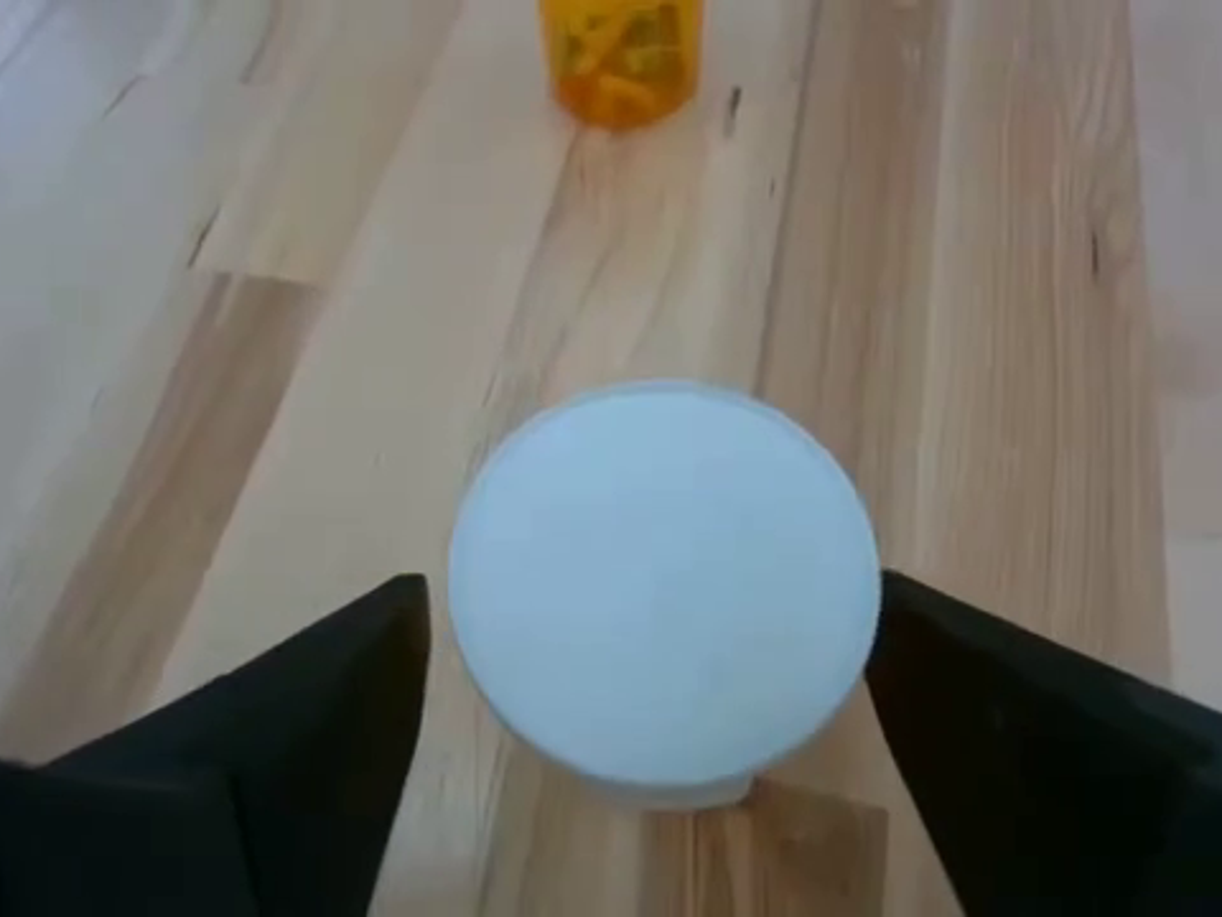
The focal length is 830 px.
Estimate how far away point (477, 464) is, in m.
0.167
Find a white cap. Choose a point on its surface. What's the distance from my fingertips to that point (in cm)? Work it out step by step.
Where the fingertips would meet: at (653, 612), depth ≈ 11.0 cm
White cap: at (663, 584), depth ≈ 8.2 cm
Forward = object depth - fingertip depth = 8.2 - 11.0 = -2.8 cm
Right of the fingertips ≈ -0.1 cm
Down from the fingertips ≈ -0.7 cm
Total distance = √(forward² + right² + down²) = √((-2.8)² + (-0.1)² + (-0.7)²) = 2.9 cm
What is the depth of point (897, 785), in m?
0.133
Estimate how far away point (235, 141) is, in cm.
21.7
